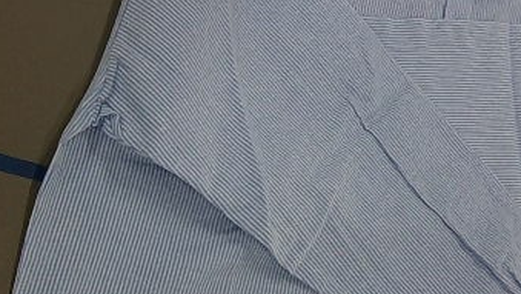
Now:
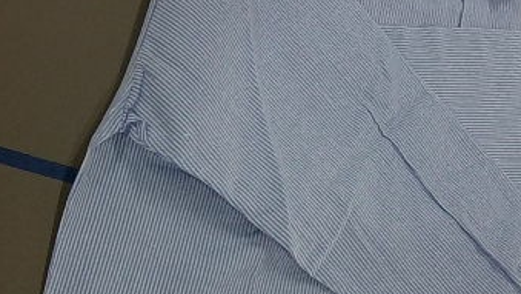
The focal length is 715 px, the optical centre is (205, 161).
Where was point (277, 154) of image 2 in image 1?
[256, 149]
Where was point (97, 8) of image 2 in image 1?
out of view
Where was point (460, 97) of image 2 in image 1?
[443, 90]
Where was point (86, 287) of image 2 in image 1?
[57, 286]
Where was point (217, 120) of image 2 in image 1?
[194, 114]
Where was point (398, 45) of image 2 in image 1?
[381, 37]
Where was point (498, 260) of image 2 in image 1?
[482, 257]
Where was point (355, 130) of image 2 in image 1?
[336, 123]
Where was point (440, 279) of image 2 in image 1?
[422, 276]
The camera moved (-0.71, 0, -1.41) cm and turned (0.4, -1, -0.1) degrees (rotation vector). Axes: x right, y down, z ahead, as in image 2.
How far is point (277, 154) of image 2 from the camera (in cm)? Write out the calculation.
In image 1: (256, 149)
Lens distortion: small
With the camera's turn undone = (256, 149) rotated by (-0.4, 1, 0.1) degrees = (269, 154)
Parallax in x = 269 - 277 = -8 px, too small to triangulate
Estimated depth ~ 48.2 cm
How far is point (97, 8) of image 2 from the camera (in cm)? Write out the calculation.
In image 1: out of view, so can't triangulate
Estimated depth ~ 46.8 cm
